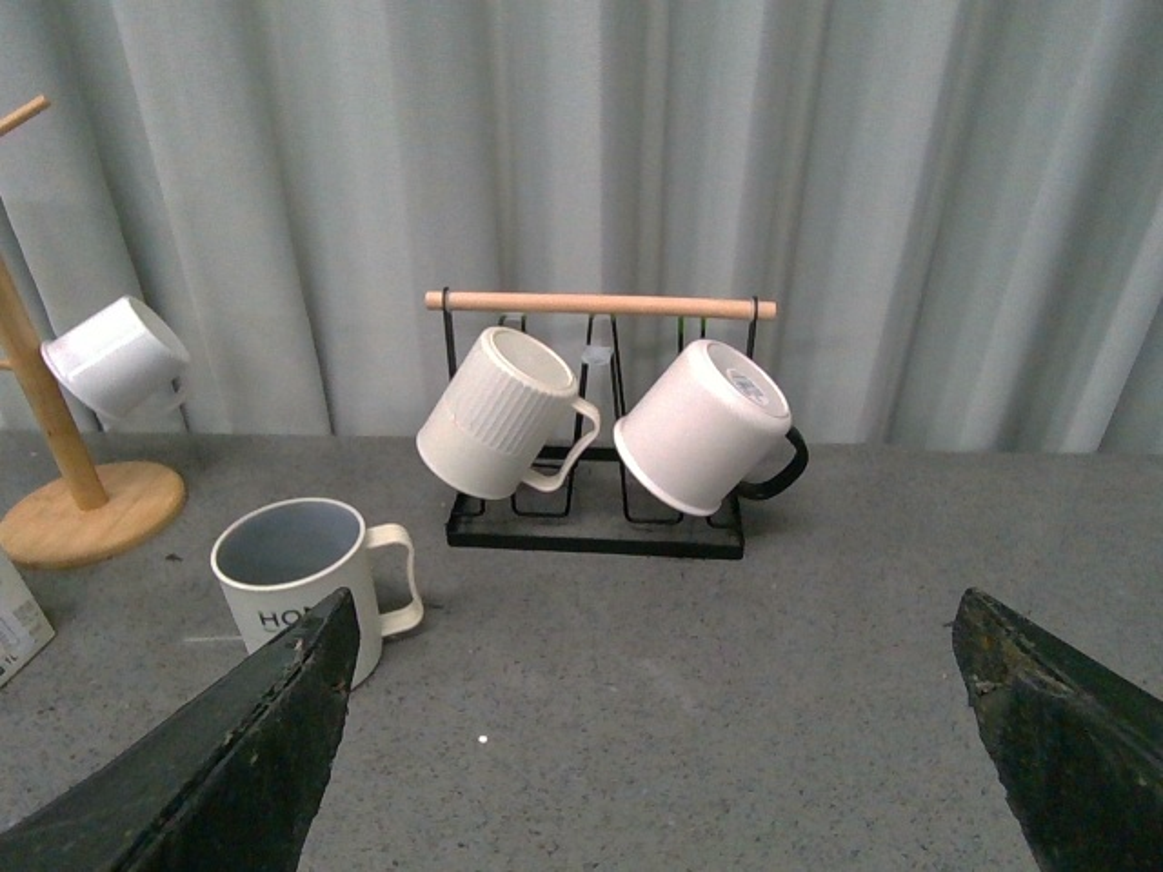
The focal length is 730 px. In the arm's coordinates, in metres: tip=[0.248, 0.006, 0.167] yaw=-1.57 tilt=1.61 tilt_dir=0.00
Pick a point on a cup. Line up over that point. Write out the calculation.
Cup: pixel (288, 553)
Going straight down, the gripper lands: below the picture
Gap right in the picture ≈ -0.194 m
Gap up in the picture ≈ 0.282 m
Picture right, in the arm's axes = (cos(yaw), sin(yaw)) = (cos(-1.57), sin(-1.57)) = (0.001, -1.000)
Picture up, in the arm's axes = (-sin(yaw), cos(yaw)) = (1.000, 0.001)
Move = gap right × picture right + gap up × picture up = -0.194 × (0.001, -1.000) + 0.282 × (1.000, 0.001) = (0.282, 0.194) m
New position = tip + move = (0.248, 0.006) + (0.282, 0.194) = (0.530, 0.200) m
Distance to move = √(0.282² + 0.194²) = 0.342 m
Already lined up (within 0.02 m)? 0.342 ≥ 0.02, so no
